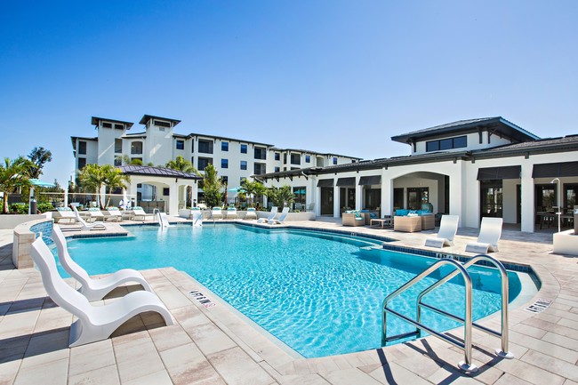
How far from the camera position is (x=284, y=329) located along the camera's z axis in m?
4.63

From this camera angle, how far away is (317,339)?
14.1 feet

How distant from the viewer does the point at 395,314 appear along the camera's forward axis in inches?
132

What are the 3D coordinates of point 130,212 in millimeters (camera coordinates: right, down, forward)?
(-10476, 1350, 19578)

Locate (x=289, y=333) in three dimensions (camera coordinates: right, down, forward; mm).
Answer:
(7, 2137, 4484)

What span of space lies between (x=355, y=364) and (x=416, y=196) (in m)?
21.1

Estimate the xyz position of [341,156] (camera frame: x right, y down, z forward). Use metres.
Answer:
(9.01, -6.31, 51.38)

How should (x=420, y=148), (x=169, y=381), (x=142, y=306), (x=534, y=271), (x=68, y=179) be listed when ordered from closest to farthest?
1. (x=169, y=381)
2. (x=142, y=306)
3. (x=534, y=271)
4. (x=420, y=148)
5. (x=68, y=179)

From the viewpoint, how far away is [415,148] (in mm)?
21219

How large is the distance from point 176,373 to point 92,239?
12368mm

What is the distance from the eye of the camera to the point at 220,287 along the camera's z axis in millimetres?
6629

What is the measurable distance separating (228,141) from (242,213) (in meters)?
22.3

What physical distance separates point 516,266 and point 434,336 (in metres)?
5.76

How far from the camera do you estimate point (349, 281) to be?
7.09m

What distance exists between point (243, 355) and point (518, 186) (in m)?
19.5

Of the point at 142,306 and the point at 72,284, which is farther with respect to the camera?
the point at 72,284

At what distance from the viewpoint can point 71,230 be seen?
13320 millimetres

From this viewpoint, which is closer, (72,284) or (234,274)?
(72,284)

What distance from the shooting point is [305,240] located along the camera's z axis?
538 inches

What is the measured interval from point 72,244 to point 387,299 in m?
12.4

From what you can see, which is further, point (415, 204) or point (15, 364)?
point (415, 204)

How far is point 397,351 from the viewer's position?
303 cm

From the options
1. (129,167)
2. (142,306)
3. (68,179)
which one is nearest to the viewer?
(142,306)
